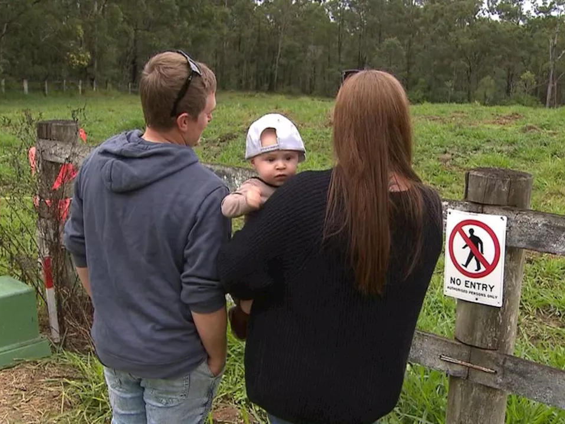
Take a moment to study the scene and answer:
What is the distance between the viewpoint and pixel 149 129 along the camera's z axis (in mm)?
2024

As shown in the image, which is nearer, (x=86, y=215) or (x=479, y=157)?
(x=86, y=215)

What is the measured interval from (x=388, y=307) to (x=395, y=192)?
1.09ft

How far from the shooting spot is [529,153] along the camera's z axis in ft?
35.0

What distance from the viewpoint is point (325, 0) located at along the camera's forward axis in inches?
3137

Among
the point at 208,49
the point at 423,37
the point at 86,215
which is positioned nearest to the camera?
the point at 86,215

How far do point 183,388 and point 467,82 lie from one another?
68.5 meters

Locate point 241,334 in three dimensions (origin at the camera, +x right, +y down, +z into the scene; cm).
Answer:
(-14, 41, 216)

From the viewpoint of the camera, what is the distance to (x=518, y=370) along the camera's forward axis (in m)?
2.44

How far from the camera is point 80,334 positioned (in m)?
4.15

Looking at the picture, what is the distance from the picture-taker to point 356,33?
79.3m

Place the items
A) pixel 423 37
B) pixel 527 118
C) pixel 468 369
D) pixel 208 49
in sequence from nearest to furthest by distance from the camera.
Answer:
pixel 468 369
pixel 527 118
pixel 208 49
pixel 423 37

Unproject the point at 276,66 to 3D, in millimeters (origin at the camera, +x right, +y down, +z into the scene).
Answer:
(-680, -16100, 71520)

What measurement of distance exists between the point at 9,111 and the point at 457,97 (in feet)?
160

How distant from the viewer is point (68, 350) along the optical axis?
421 centimetres

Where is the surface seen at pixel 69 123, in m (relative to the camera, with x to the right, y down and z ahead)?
(-1.38, -0.57, 4.19)

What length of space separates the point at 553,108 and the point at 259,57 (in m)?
60.2

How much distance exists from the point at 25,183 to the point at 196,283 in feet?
10.7

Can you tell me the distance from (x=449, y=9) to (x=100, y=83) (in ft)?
130

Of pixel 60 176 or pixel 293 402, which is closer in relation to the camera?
pixel 293 402

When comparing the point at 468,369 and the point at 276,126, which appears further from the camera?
the point at 468,369

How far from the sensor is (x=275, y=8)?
7008 centimetres

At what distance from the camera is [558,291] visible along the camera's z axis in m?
5.33
